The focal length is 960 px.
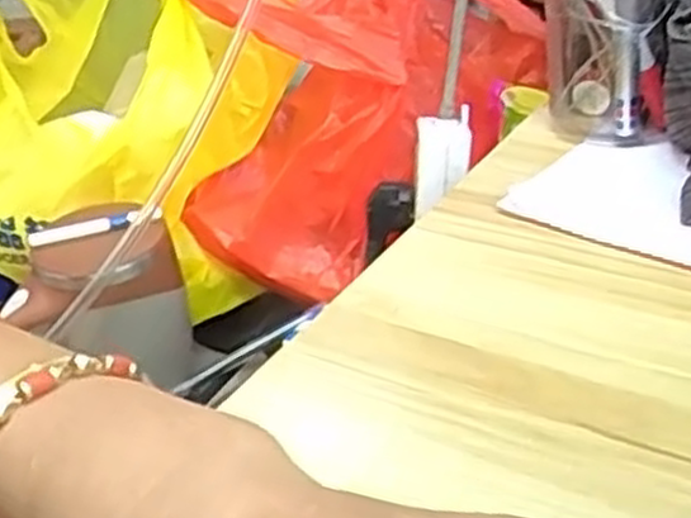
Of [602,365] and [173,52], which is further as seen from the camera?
[173,52]

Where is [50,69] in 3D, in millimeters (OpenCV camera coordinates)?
(-248, -160, 815)

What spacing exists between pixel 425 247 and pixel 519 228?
5.2 cm

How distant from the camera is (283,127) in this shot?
2.569 ft

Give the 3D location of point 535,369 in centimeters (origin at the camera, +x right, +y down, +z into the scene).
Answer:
(8.3, 4.8, 41.5)

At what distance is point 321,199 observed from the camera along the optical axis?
66.8 cm

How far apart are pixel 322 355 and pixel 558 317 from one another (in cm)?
11.1

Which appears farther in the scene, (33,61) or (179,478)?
(33,61)

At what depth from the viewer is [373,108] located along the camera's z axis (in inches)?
24.85

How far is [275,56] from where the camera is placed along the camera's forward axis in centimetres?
66.3

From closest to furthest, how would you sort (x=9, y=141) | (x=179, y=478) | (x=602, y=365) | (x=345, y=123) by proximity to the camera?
1. (x=179, y=478)
2. (x=602, y=365)
3. (x=345, y=123)
4. (x=9, y=141)

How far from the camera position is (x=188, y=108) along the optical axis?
25.84 inches

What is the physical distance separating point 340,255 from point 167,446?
1.543 ft

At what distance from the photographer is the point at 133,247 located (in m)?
0.632

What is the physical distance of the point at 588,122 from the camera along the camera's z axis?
1.981ft

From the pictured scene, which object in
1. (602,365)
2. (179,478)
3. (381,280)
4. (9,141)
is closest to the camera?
(179,478)

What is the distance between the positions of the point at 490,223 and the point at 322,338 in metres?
0.131

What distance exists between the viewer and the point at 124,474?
0.209 metres

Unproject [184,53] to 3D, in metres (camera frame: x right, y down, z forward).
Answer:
(-0.110, -0.141, 0.659)

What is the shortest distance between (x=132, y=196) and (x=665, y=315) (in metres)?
0.370

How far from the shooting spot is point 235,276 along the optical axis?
70.4 centimetres

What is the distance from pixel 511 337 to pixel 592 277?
0.216 ft

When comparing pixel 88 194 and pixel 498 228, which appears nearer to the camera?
pixel 498 228
